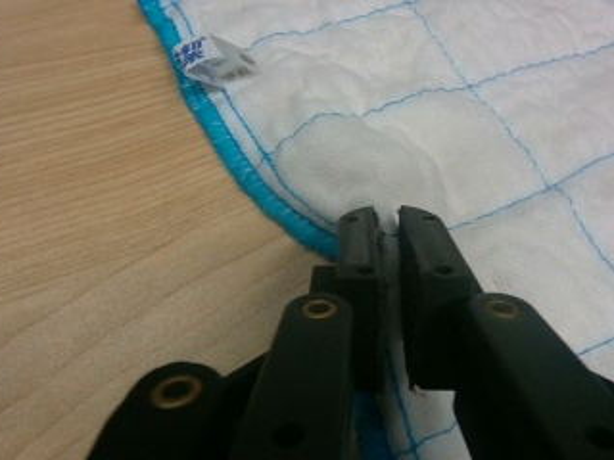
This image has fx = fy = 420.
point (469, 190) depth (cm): 12.3
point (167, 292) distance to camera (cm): 10.9
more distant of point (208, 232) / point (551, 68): point (551, 68)
